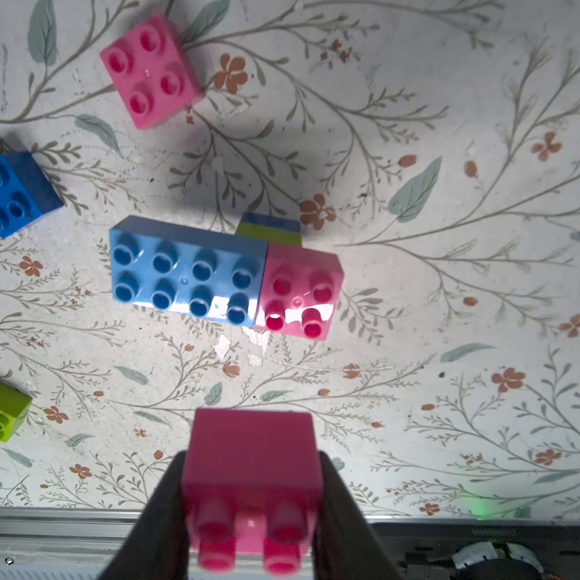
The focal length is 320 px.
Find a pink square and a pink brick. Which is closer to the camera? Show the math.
Pink square: at (144, 59), depth ≈ 13.8 cm
Pink brick: at (251, 476), depth ≈ 7.3 cm
Comparison: 7.3 < 13.8
Closer to the camera: pink brick
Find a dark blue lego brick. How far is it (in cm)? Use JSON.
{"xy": [9, 190], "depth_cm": 16.7}
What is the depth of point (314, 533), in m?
0.08
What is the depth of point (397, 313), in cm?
19.8
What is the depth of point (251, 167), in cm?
17.1
